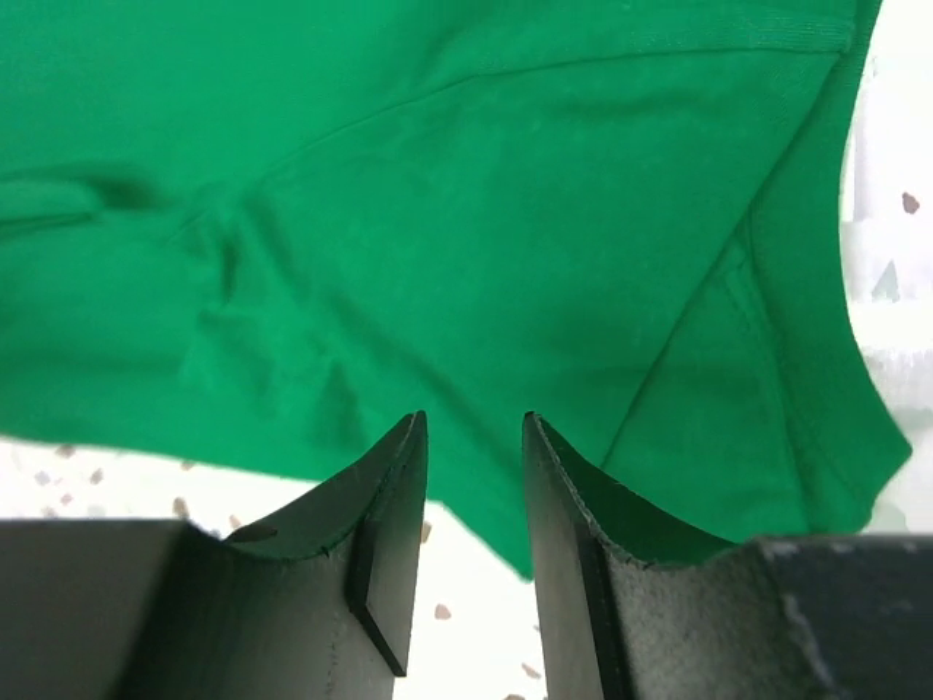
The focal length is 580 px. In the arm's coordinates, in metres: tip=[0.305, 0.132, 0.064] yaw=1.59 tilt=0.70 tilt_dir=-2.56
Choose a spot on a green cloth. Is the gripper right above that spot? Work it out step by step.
Green cloth: at (438, 190)
Spot straight below the gripper: (528, 379)
Offset right in the picture ~ -0.030 m
Offset up in the picture ~ 0.059 m
Picture right, in the arm's axes = (cos(yaw), sin(yaw)) = (cos(1.59), sin(1.59)) = (-0.019, 1.000)
Picture up, in the arm's axes = (-sin(yaw), cos(yaw)) = (-1.000, -0.019)
Move = offset right * picture right + offset up * picture up = -0.030 * (-0.019, 1.000) + 0.059 * (-1.000, -0.019) = (-0.058, -0.031) m
Goal = tip + move = (0.305, 0.132) + (-0.058, -0.031) = (0.247, 0.101) m
Length of the move = sqrt((-0.058)**2 + (-0.031)**2) = 0.066 m
Lined up (within 0.02 m)? 0.066 >= 0.02, so no
